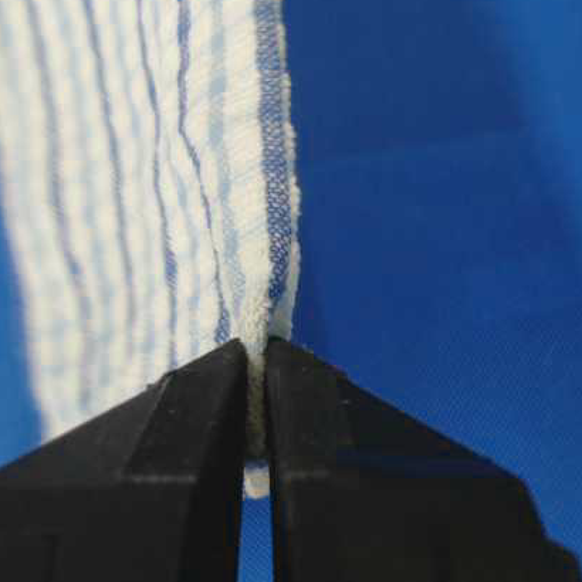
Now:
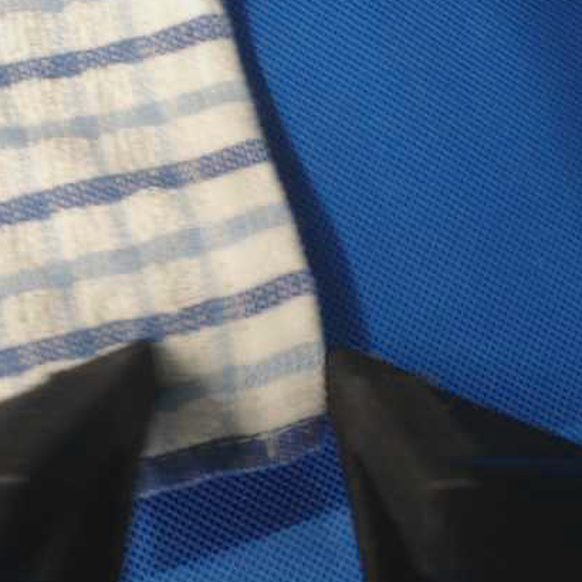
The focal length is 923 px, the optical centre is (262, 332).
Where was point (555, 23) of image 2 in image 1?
out of view
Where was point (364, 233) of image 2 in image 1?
out of view
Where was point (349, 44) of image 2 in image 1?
out of view
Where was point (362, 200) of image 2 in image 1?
out of view
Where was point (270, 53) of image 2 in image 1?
out of view
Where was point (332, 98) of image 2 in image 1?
out of view
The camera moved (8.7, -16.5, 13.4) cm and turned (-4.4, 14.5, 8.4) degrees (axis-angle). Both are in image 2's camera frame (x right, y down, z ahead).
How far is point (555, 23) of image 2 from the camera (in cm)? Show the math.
In image 1: out of view, so can't triangulate
Depth: about 20.1 cm
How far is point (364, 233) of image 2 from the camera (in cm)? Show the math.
In image 1: out of view, so can't triangulate
Depth: about 18.7 cm
